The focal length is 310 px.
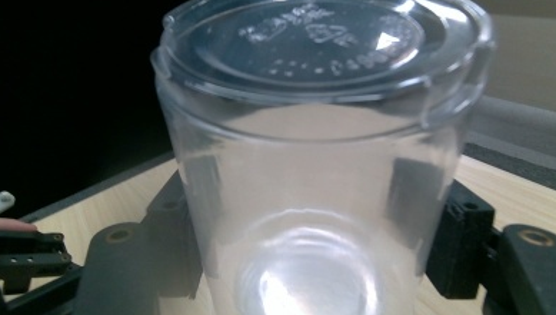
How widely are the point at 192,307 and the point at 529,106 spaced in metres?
1.789

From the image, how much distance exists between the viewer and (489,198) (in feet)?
1.193

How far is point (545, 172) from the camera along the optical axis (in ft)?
4.969

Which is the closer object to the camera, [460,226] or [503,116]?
[460,226]

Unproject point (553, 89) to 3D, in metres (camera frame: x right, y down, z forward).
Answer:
(1.123, -0.277, 1.259)

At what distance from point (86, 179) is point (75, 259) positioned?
454 mm

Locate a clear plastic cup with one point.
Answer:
(318,162)

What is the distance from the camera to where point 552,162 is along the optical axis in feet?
4.945

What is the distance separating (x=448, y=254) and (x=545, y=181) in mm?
1902

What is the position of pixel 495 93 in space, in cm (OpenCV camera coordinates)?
(101.1, -29.7, 143.7)

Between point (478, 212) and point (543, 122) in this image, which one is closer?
point (478, 212)

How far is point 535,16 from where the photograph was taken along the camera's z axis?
1.210m

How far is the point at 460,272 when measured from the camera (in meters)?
0.075

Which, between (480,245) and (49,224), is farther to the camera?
(49,224)

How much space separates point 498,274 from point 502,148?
198.1cm

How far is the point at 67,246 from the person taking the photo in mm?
378

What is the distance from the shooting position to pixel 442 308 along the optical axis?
266 millimetres

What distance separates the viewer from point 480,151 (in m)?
1.753
